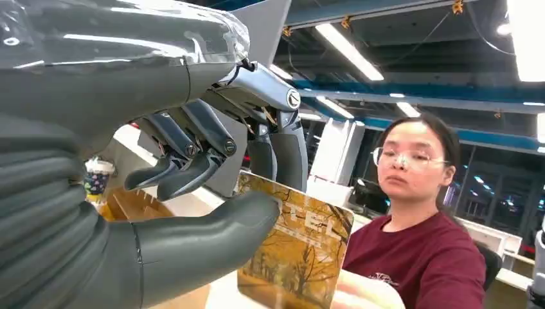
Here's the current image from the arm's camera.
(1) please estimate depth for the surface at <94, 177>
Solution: About 896 millimeters.
